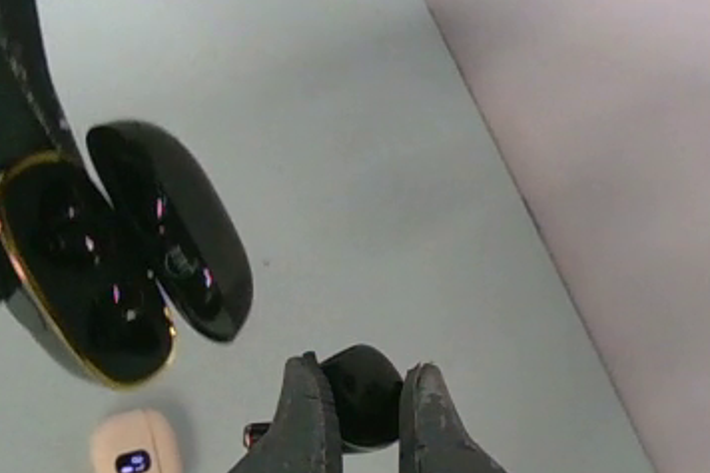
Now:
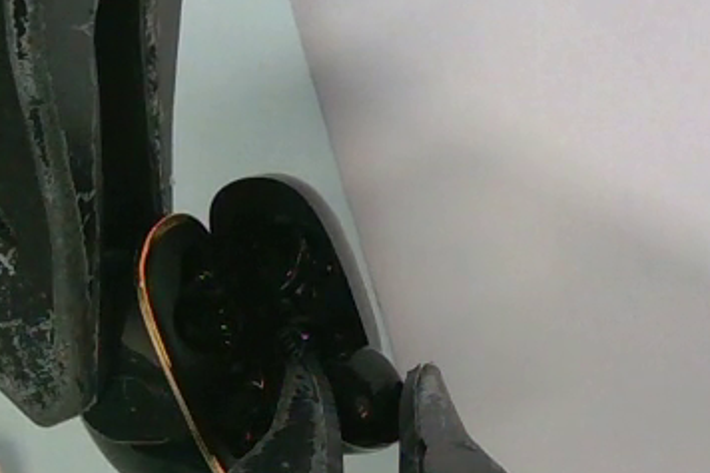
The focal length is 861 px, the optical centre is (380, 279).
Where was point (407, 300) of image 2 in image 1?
[565, 221]
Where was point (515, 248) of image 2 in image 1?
[665, 145]
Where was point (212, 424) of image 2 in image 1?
moved
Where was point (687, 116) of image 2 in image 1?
out of view
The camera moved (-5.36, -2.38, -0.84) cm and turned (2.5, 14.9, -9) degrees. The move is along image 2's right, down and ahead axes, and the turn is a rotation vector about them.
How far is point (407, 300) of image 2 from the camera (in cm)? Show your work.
Match in image 1: (565, 221)
Lens distortion: small
Without the rotation = (565, 221) rotated by (-2.5, -14.9, 9) degrees = (343, 271)
Parallax in x = 343 - 407 = -64 px
Pixels from centre = 343 - 380 = -37 px
Depth = (focal length * move right - pixels from centre * move ahead) / parallax = (861 * (-5.36) - (-37) * (-0.84)) / (-64) = (-4614.96 - 31.08) / (-64) = -4646.04 / (-64) = 72.6 cm
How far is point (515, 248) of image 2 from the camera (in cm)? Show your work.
Match in image 1: (665, 145)
Lens distortion: small
Without the rotation = (665, 145) rotated by (-2.5, -14.9, 9) degrees = (445, 216)
Parallax in x = 445 - 515 = -70 px
Pixels from centre = 445 - 380 = 65 px
Depth = (focal length * move right - pixels from centre * move ahead) / parallax = (861 * (-5.36) - 65 * (-0.84)) / (-70) = (-4614.96 - (-54.6)) / (-70) = -4560.36 / (-70) = 65.1 cm
